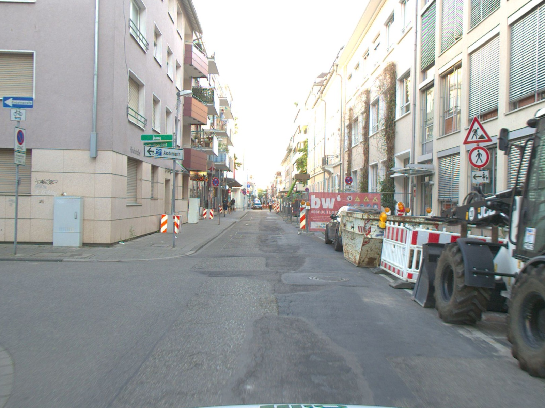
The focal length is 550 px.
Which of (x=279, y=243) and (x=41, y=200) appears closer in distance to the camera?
(x=41, y=200)

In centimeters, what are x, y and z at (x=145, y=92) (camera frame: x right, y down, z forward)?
(-484, -405, 2092)

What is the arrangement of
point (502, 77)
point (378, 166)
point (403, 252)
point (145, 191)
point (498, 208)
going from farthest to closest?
point (378, 166), point (145, 191), point (502, 77), point (403, 252), point (498, 208)

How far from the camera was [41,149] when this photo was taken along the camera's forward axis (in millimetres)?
16490

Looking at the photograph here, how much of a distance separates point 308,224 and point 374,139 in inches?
438

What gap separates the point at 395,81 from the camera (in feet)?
96.0

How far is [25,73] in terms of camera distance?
16.7 meters

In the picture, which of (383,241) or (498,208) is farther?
(383,241)

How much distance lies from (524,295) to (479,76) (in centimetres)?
1453

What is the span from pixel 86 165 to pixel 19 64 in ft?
11.8

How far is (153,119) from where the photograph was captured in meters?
22.3

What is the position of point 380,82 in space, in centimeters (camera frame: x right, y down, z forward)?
(594, -638, 3025)

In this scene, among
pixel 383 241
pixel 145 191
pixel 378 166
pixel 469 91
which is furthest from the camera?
pixel 378 166

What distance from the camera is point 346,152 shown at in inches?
1866

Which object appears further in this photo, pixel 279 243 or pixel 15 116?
pixel 279 243

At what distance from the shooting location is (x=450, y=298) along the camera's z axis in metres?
7.26

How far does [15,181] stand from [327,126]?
150 feet

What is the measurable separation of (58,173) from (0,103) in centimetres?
291

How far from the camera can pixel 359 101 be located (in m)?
37.0

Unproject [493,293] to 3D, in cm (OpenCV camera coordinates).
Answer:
(272, 105, 675)

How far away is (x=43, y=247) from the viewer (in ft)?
53.0

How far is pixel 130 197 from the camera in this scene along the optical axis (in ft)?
64.7

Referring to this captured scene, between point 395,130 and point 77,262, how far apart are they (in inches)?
782
